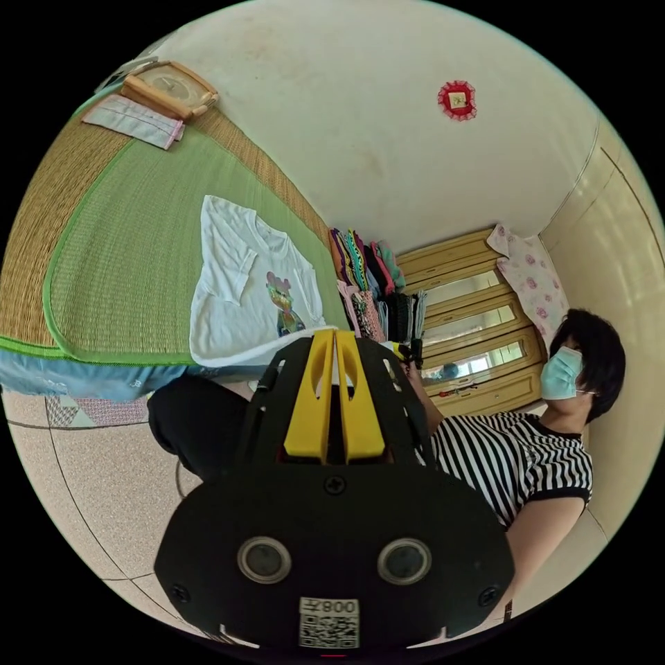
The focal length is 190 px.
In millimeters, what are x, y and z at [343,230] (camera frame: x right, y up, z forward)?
(66, 897, 1463)

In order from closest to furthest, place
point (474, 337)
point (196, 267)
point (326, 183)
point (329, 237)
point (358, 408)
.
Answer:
point (358, 408) → point (196, 267) → point (326, 183) → point (329, 237) → point (474, 337)

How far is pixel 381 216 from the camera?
1.394 m

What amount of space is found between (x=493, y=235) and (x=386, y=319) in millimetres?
1590

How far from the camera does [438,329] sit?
5.873 feet

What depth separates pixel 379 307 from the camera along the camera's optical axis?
1.604 m

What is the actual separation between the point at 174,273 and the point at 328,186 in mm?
1174

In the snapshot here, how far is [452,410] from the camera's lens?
5.549 feet

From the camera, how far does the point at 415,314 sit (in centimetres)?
155.4

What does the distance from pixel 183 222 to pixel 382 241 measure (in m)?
1.599

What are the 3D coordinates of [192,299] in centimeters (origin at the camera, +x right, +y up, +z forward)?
(-28.7, 7.9, 32.6)

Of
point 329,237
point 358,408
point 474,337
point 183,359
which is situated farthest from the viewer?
point 474,337

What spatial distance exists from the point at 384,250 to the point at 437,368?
48.97 inches

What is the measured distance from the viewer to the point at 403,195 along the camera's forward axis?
118.3 cm

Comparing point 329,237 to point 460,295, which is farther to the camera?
point 460,295

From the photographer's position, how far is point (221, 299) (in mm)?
395

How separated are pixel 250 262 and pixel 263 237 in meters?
0.157

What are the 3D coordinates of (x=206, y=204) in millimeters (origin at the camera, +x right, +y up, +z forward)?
(-344, 361, 377)

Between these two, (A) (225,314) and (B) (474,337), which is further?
(B) (474,337)

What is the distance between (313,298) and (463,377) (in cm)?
169.7

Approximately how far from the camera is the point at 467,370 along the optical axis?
166.3cm

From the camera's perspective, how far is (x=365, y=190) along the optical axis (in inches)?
43.64

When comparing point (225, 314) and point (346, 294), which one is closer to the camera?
point (225, 314)
